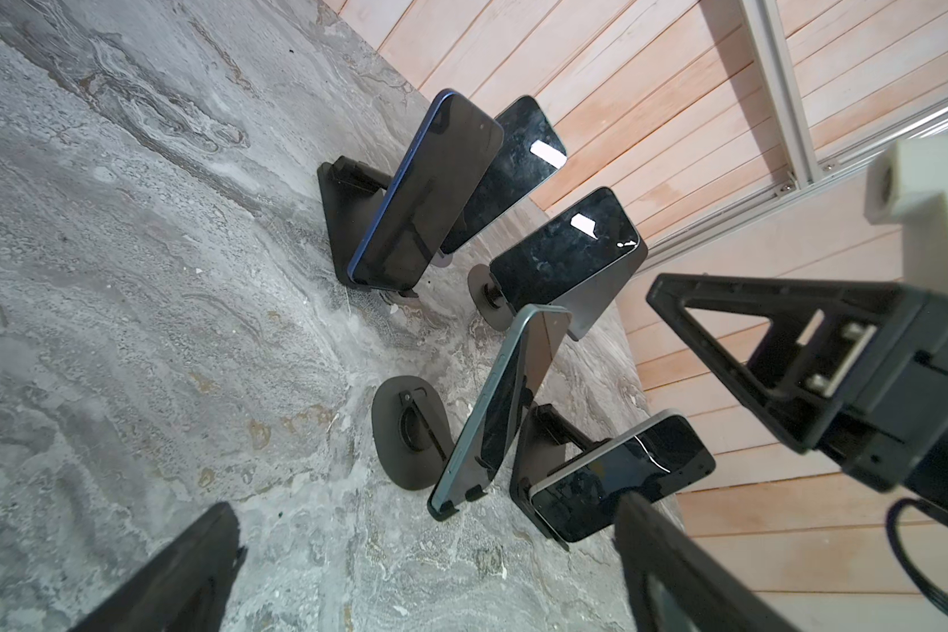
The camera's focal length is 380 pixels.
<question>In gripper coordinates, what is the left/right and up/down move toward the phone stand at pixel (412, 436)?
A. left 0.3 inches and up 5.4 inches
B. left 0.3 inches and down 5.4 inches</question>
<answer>B. left 0.3 inches and down 5.4 inches</answer>
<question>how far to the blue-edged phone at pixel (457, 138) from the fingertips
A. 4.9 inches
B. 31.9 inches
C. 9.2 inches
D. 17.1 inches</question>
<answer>C. 9.2 inches</answer>
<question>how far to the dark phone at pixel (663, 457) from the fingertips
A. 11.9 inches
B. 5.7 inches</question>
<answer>A. 11.9 inches</answer>
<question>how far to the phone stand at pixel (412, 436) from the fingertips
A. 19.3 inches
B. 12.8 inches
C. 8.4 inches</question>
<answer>C. 8.4 inches</answer>
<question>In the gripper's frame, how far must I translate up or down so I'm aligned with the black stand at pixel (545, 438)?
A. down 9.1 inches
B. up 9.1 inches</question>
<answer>A. down 9.1 inches</answer>
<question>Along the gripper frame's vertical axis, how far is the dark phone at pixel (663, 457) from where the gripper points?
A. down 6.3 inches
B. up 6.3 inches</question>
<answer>A. down 6.3 inches</answer>
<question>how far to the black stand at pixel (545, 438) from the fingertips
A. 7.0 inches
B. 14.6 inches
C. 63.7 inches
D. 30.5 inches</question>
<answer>B. 14.6 inches</answer>
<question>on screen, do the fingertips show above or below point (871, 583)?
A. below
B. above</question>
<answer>B. above</answer>
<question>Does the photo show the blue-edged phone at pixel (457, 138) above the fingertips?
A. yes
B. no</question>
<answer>A. yes</answer>
